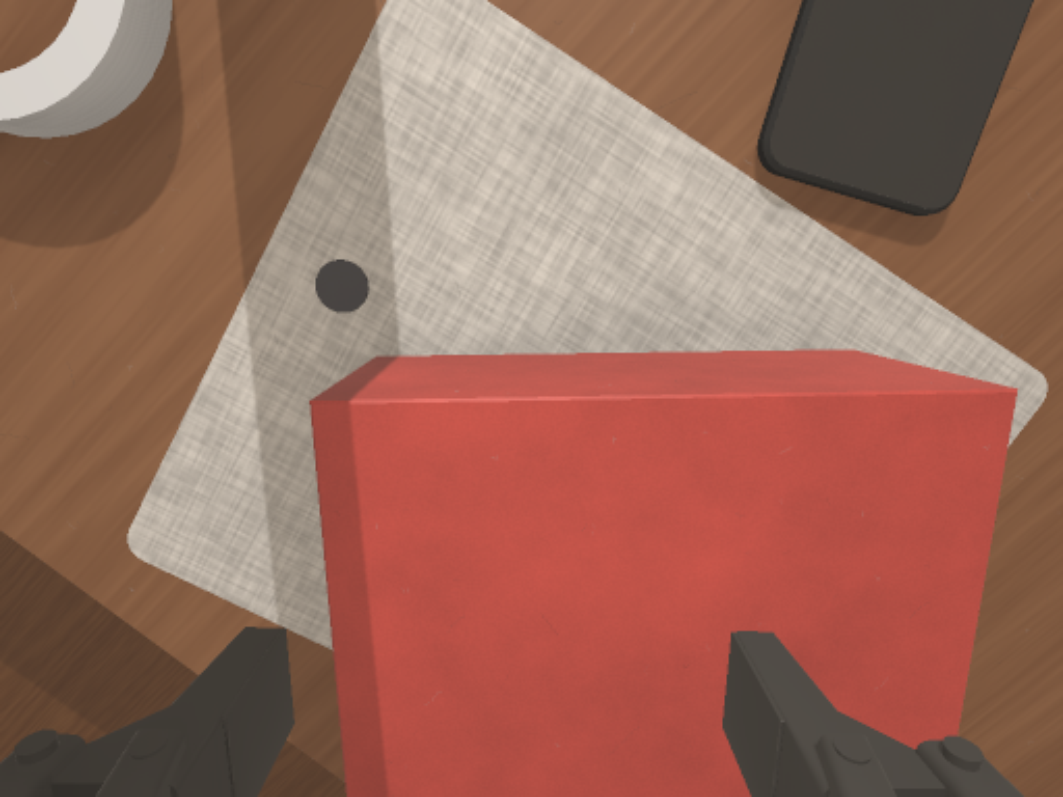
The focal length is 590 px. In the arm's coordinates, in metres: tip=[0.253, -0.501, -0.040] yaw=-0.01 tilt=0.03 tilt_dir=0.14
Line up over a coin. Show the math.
Coin: pixel (341, 285)
Going straight down, the gripper lands at: (509, 552)
Offset right in the image ≈ -0.064 m
Offset up in the image ≈ 0.069 m
Image right, in the arm's axes = (cos(yaw), sin(yaw)) = (cos(-0.01), sin(-0.01)) = (1.000, -0.010)
Image up, in the arm's axes = (-sin(yaw), cos(yaw)) = (0.010, 1.000)
Move = offset right * image right + offset up * image up = -0.064 * (1.000, -0.010) + 0.069 * (0.010, 1.000) = (-0.063, 0.070) m
Target = tip + move = (0.253, -0.501) + (-0.063, 0.070) = (0.190, -0.431) m
Length of the move = sqrt((-0.063)^2 + 0.070^2) = 0.094 m
Lined up already (within 0.02 m)? 0.094 >= 0.02, so no
